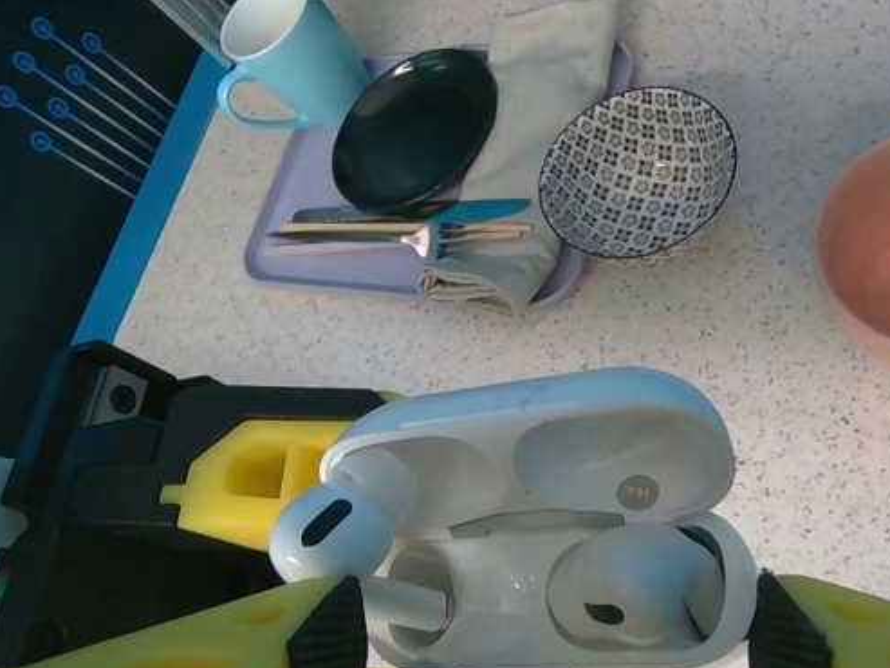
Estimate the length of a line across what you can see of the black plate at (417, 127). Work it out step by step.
True size ≈ 14.8 cm
Edge pixels: (348, 197), (483, 62)
Apparent size = √((483 - 348)² + (197 - 62)²) = 191 px
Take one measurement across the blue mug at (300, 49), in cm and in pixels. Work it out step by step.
True size ≈ 10.2 cm
Edge pixels: (222, 49), (356, 49)
Apparent size = 356 - 222 = 134 px
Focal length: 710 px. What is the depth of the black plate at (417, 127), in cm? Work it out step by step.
Distance = focal length · true size / apparent size = 710 · 14.8 / 191 = 55.0 cm
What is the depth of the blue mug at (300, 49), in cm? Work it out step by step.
Distance = focal length · true size / apparent size = 710 · 10.2 / 134 = 54.0 cm
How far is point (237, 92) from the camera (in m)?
0.705
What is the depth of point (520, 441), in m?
0.096
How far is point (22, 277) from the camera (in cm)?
63.5
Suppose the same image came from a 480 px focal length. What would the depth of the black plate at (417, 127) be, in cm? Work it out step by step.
Distance = focal length · true size / apparent size = 480 · 14.8 / 191 = 37.2 cm
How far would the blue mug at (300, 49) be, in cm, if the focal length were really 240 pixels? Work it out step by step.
Distance = focal length · true size / apparent size = 240 · 10.2 / 134 = 18.3 cm
